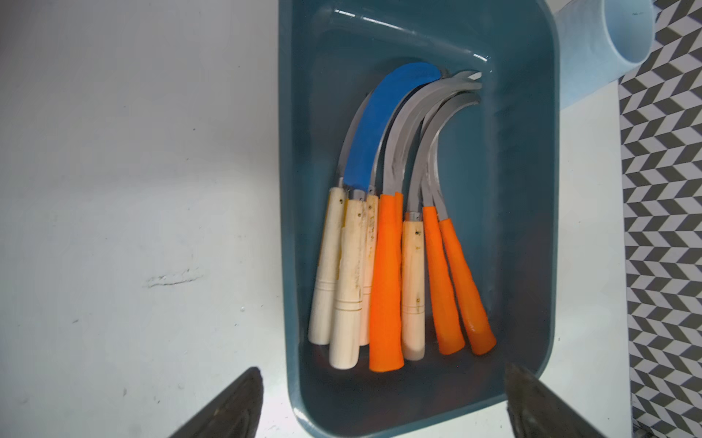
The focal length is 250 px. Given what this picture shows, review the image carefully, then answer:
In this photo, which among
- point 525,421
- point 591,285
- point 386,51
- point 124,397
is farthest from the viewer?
point 591,285

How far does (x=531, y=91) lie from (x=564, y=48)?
68 mm

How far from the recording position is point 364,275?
0.22 m

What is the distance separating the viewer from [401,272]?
9.61 inches

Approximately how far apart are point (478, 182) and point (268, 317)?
0.875ft

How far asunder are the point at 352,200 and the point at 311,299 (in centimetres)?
9.2

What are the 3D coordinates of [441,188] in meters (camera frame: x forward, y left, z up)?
(0.277, -0.094, 0.038)

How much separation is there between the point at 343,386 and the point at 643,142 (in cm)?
59.5

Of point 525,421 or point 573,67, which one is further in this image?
point 573,67

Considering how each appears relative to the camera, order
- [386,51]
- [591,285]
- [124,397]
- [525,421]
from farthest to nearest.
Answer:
1. [591,285]
2. [386,51]
3. [124,397]
4. [525,421]

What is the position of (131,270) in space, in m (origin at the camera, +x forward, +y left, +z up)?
(0.185, 0.172, -0.033)

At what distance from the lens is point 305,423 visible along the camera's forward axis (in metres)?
0.16

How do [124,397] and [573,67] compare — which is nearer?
[124,397]

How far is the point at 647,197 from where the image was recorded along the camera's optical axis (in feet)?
1.35

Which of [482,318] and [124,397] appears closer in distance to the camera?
[124,397]

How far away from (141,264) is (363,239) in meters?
0.17

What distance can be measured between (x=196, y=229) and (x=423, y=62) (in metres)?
0.26

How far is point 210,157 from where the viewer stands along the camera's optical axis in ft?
0.66

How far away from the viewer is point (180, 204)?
0.19 m

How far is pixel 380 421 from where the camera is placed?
18.4 centimetres

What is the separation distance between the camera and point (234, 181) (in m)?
0.21

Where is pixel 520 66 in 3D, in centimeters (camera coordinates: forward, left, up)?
(26.7, -17.5, 16.1)

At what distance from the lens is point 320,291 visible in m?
0.21
